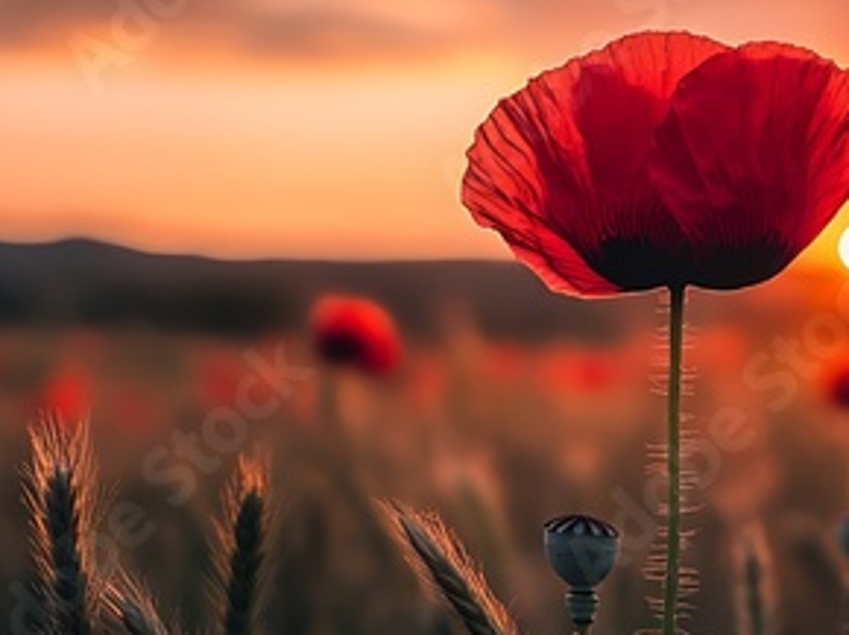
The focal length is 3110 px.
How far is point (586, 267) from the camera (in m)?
0.558
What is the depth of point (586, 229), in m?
0.549
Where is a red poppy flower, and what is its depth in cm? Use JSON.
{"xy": [674, 162], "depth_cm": 53.5}
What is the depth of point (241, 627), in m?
0.547
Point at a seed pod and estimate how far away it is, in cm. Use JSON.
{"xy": [581, 557], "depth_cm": 49.8}
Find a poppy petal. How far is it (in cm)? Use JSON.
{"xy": [586, 165], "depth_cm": 55.3}
